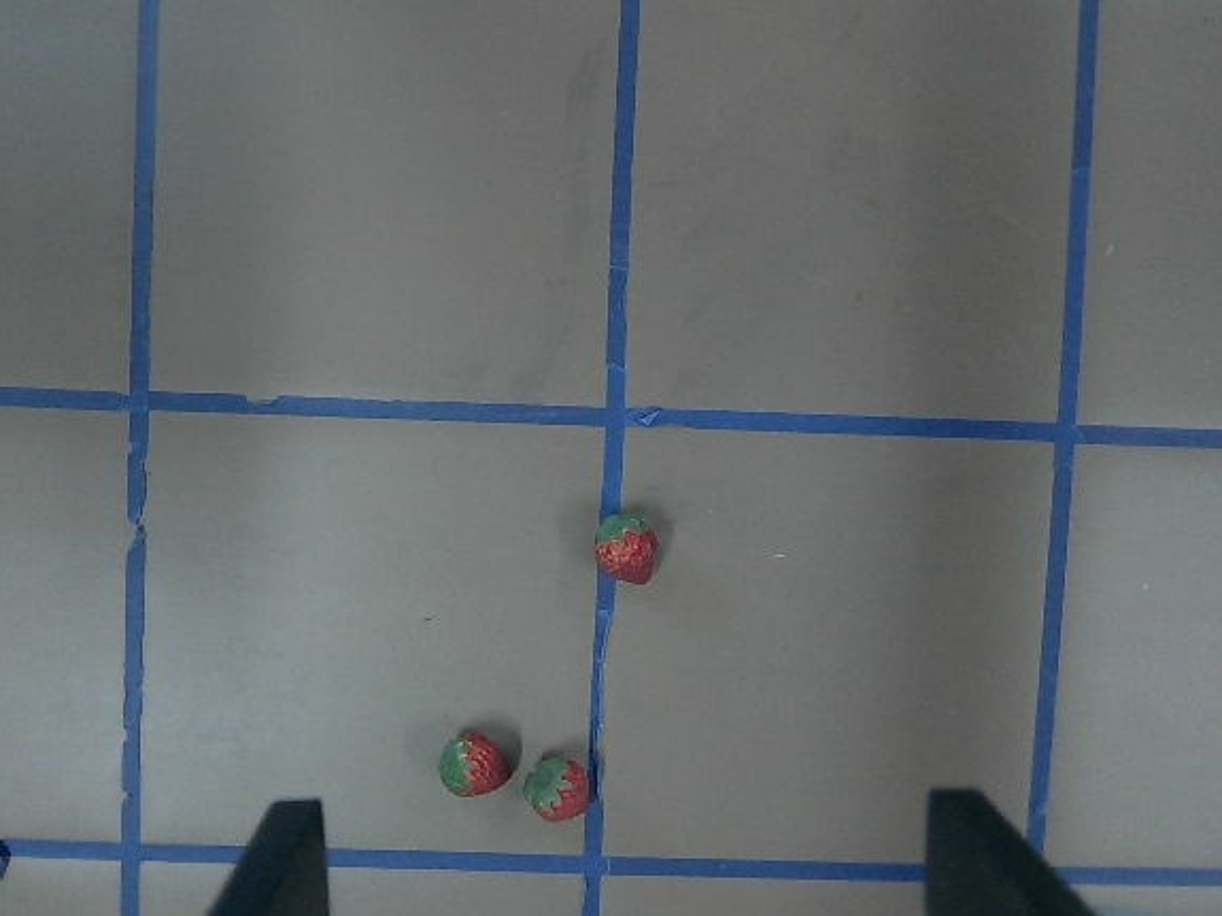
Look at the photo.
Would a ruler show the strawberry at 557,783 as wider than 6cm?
No.
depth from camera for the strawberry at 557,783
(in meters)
0.491m or so.
